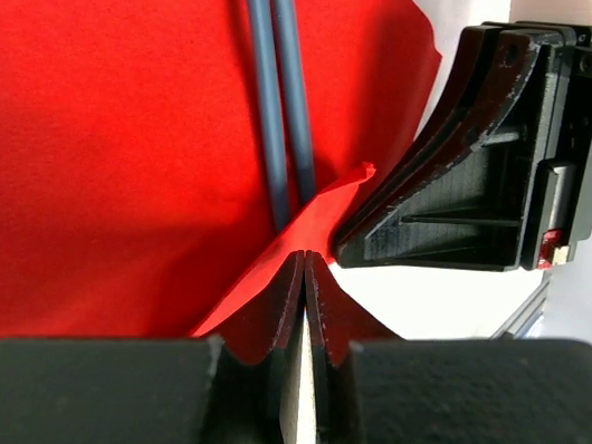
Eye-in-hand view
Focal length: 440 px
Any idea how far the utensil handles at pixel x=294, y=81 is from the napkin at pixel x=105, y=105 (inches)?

2.6

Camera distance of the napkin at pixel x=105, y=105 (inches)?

4.5

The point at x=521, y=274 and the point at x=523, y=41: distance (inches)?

18.3

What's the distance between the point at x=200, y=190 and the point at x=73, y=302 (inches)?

2.0

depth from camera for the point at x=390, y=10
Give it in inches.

7.8

